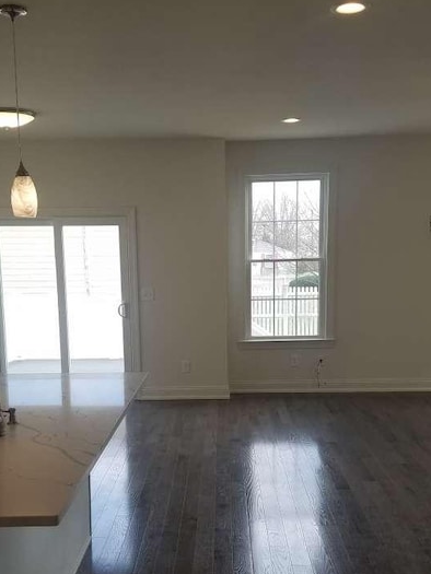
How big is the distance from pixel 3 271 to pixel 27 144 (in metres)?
1.31

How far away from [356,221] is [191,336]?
211 centimetres

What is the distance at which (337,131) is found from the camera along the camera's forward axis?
6672 mm

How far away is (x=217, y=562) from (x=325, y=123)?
13.9ft

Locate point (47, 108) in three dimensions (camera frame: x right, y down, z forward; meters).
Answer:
(-1.29, -1.36, 5.28)

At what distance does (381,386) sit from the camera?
23.5 ft

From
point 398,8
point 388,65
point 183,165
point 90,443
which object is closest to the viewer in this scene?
point 90,443

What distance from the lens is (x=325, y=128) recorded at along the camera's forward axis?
21.3ft

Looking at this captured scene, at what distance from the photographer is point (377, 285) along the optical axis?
23.3ft

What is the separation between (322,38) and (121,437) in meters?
3.48

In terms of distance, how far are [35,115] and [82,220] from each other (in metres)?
1.50

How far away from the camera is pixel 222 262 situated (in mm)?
6855

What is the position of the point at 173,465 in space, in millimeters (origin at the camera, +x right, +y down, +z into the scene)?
(-311, 1315, 4788)

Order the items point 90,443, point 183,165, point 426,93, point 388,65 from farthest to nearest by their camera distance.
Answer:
1. point 183,165
2. point 426,93
3. point 388,65
4. point 90,443

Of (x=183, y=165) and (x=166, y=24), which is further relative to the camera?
(x=183, y=165)

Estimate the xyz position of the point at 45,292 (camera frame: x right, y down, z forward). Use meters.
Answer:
(-1.76, 0.06, 6.90)

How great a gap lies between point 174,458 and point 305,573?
2004mm

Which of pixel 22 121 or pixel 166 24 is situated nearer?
pixel 166 24

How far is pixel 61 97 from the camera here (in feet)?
16.1

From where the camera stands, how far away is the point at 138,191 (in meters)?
6.84

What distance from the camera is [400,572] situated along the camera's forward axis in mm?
3082

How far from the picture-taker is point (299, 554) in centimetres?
329
